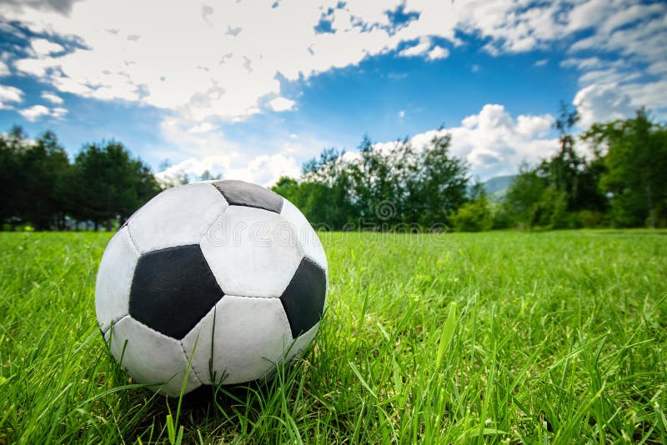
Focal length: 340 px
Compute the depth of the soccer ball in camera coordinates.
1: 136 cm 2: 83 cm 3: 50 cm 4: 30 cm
4
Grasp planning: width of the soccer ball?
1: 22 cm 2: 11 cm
1
